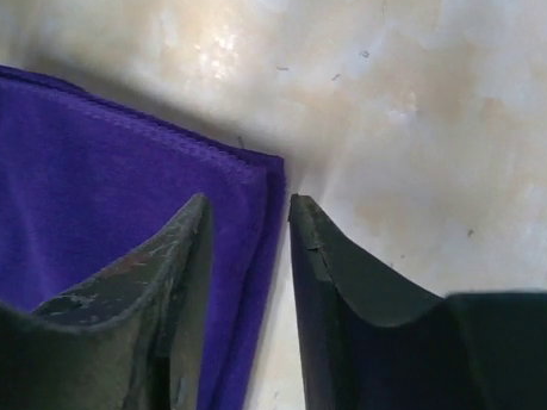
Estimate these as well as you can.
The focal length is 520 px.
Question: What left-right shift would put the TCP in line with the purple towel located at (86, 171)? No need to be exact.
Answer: 7 centimeters left

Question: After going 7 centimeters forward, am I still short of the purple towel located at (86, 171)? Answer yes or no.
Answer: no

